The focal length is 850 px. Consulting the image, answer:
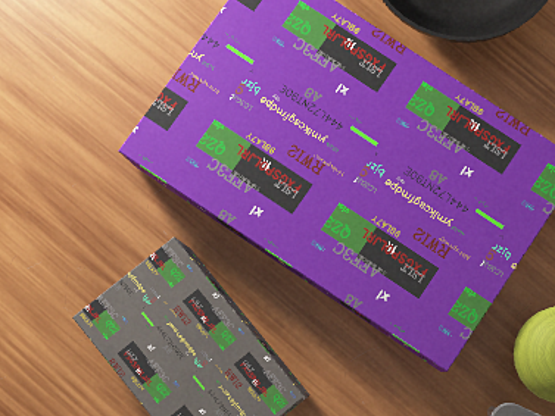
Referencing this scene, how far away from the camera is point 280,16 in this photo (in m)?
0.685

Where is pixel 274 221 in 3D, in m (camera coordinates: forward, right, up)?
(0.654, -0.002, -0.010)

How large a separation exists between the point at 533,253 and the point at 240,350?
0.251m

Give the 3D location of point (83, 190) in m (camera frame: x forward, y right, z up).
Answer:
(0.731, -0.157, 0.013)

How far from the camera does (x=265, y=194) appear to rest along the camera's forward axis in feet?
2.160

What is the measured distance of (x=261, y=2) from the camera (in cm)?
68.9

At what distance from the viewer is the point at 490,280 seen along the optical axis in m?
0.627

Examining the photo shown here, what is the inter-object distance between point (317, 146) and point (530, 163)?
164mm

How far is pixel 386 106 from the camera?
2.172 ft

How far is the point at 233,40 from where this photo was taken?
2.247ft

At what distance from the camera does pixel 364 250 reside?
0.642 meters

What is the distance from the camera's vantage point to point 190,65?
68.4 cm

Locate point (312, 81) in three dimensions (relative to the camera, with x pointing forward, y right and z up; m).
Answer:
(0.672, 0.028, 0.097)

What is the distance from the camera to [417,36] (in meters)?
0.727
